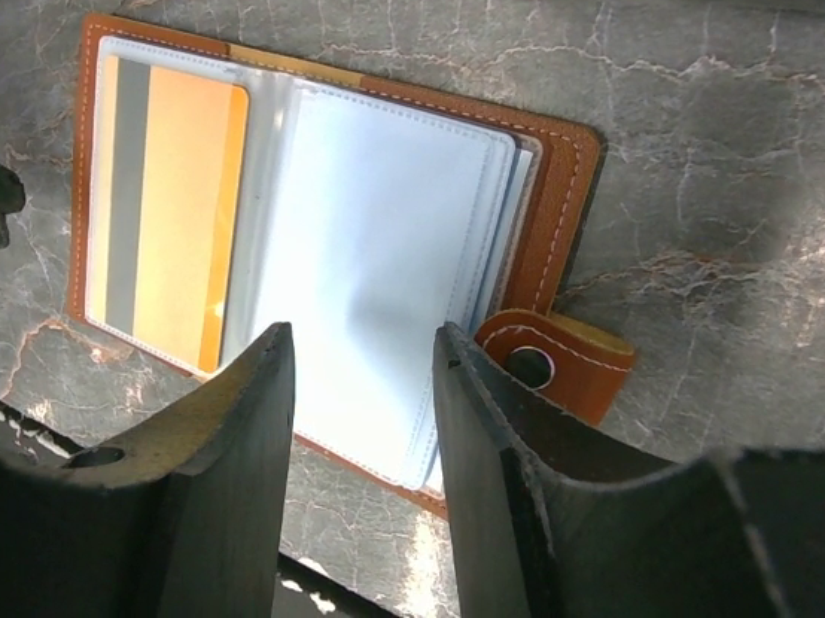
<question>Along the line the hand is pointing, how far ahead of the fingertips does the card holder at column 565, row 188 lie in inches?</question>
<answer>0.8 in</answer>
<question>How far do the fingertips need to slide left or right to match up with the card holder at column 565, row 188 in inches?</question>
<answer>1.7 in to the right</answer>
